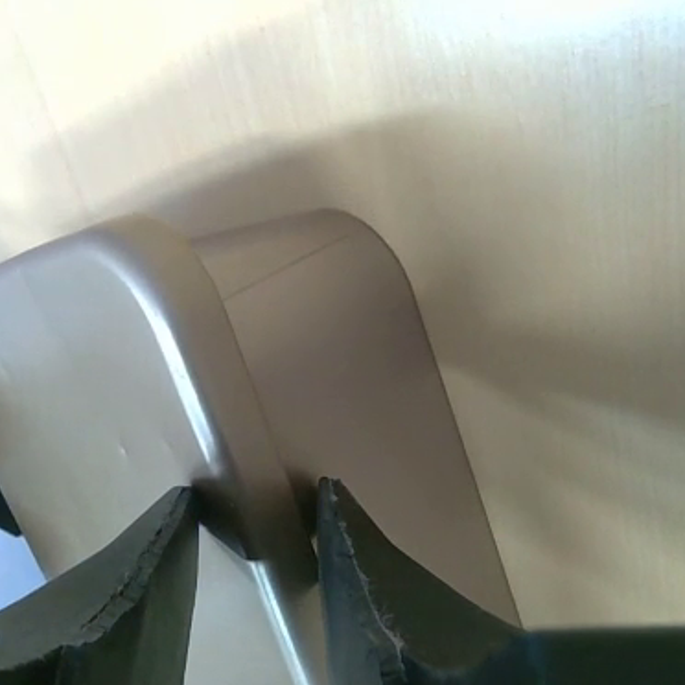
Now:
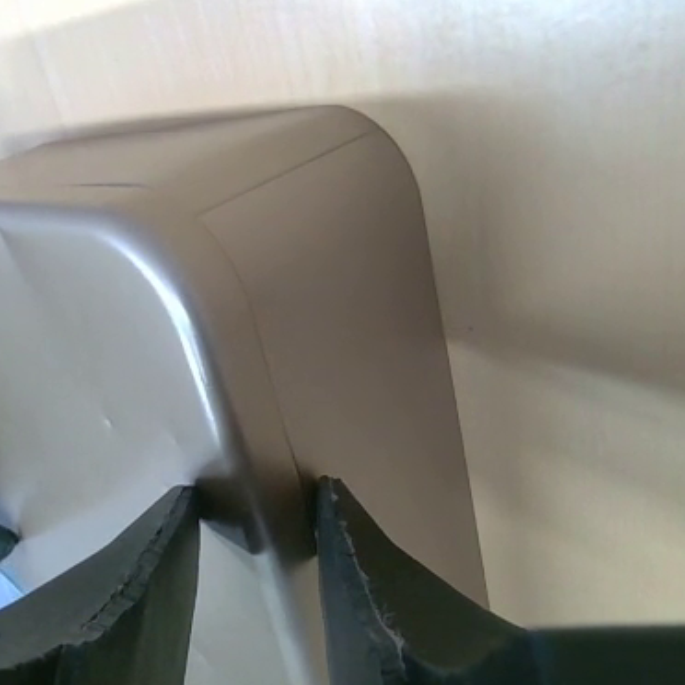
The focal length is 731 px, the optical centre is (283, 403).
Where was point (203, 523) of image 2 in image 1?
moved
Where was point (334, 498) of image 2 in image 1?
on the gripper
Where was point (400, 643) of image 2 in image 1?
on the gripper
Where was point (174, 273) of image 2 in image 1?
moved
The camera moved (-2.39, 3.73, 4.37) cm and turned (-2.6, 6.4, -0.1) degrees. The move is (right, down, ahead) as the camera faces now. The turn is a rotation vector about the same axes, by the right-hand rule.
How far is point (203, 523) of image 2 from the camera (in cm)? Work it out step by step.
In image 1: it moved, so can't triangulate
Estimated depth ~ 15.1 cm
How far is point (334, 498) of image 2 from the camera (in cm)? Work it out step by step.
In image 1: it moves with the camera, so can't triangulate
Estimated depth ~ 12.7 cm
